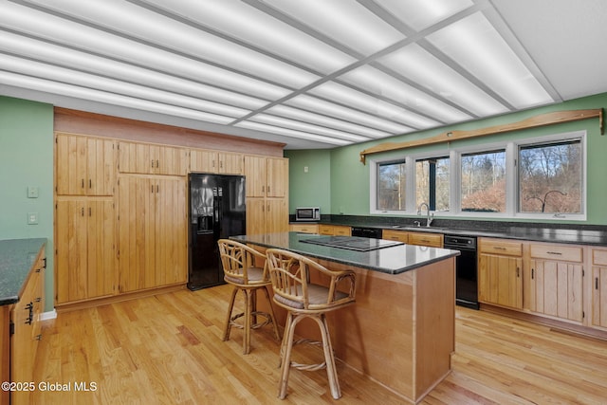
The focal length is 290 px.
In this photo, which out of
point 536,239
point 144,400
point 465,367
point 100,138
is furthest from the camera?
point 100,138

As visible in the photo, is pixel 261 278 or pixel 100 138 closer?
pixel 261 278

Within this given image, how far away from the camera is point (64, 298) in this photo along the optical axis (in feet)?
11.2

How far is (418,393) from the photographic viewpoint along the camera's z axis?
1.87 m

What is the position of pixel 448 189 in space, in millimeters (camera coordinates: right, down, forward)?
(2245, -206, 4539)

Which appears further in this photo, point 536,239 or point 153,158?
point 153,158

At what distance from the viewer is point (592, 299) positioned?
275 cm

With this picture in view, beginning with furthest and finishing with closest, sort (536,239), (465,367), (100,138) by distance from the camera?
1. (100,138)
2. (536,239)
3. (465,367)

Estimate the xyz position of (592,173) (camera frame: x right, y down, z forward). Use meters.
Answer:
(3.14, -0.32, 3.18)

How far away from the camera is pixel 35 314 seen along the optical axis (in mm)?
2188

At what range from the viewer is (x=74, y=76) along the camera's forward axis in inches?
100.0

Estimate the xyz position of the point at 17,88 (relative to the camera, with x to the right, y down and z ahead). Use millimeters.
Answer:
(-2804, -1116, 2867)

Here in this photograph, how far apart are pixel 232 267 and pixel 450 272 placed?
5.70 feet

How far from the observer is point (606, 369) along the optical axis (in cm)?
222

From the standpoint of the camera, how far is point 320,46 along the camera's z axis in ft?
7.01

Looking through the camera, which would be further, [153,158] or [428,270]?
[153,158]

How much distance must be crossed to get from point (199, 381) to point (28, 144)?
319 cm

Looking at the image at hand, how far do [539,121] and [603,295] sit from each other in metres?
1.96

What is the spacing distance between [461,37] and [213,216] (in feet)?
12.2

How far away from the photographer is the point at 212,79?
264 cm

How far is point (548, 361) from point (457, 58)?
8.24 ft

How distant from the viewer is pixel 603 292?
269 centimetres

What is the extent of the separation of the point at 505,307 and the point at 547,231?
1.04m
